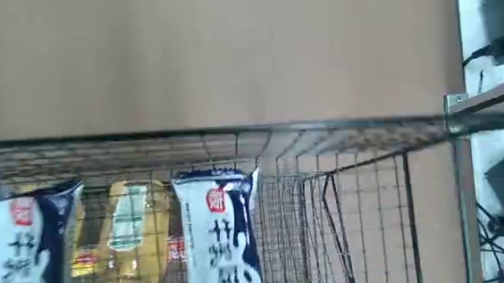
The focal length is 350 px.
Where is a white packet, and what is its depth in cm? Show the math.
Location: (220, 251)
Endpoints: (187, 255), (256, 249)
Span in the image = sqrt((256 - 187)^2 + (255 - 249)^2) = 69 px
True span ≈ 3.9 cm
Depth = focal length * true span / span in the image = 350 * 3.9 / 69 = 19.8 cm
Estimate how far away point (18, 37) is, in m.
0.532
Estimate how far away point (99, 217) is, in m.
0.507
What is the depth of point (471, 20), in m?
0.610
